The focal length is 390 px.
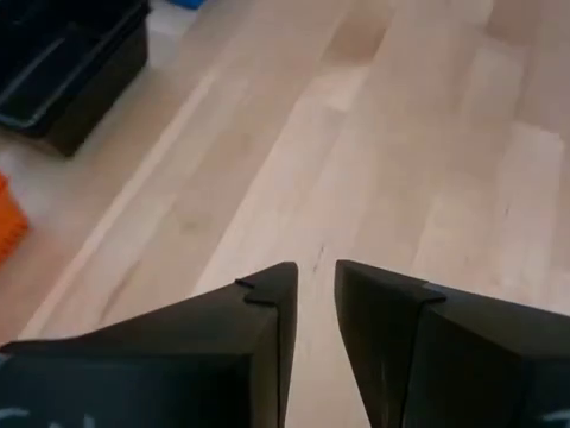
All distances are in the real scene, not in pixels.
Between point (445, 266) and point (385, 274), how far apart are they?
0.23 meters

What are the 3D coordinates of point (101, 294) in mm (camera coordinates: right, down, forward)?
(-133, 58, 273)

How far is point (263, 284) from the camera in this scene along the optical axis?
0.07m

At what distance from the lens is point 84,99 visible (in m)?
0.31

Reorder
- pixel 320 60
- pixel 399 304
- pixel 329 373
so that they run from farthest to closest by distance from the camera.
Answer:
pixel 320 60 → pixel 329 373 → pixel 399 304

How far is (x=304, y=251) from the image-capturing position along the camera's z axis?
11.61 inches

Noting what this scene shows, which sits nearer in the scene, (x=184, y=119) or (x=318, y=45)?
(x=184, y=119)

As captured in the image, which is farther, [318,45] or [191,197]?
[318,45]

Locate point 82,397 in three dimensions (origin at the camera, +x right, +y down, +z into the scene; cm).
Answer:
(-2.0, 1.8, 3.7)

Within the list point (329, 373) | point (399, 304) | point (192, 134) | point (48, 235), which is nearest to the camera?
point (399, 304)

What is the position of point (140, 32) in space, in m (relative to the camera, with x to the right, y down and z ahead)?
(-0.127, -0.160, 0.336)

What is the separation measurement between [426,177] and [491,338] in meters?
0.30

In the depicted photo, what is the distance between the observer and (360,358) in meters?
0.09

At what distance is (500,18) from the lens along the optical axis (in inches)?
17.04

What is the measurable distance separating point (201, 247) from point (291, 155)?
112 millimetres

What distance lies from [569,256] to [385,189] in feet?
0.49

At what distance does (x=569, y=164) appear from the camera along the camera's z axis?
344 millimetres

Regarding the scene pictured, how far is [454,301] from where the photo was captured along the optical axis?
0.06 metres

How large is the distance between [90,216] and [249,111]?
0.543ft

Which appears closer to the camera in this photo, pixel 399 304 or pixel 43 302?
pixel 399 304

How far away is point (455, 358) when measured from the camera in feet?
0.17

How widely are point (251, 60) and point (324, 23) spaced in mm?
97

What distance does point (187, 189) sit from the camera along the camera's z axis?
31.6 cm
